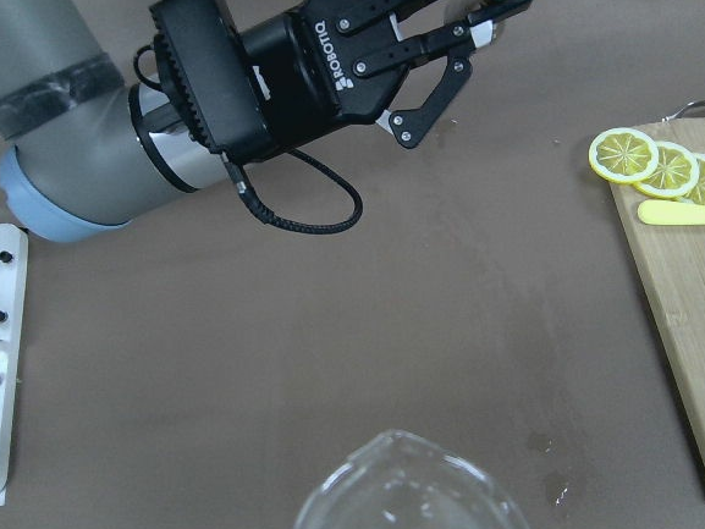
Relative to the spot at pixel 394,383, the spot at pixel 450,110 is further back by 89 mm.
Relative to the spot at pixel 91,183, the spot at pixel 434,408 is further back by 148 mm.
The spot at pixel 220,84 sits 298 mm from the camera.
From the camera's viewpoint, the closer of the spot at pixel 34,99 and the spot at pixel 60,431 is the spot at pixel 34,99.
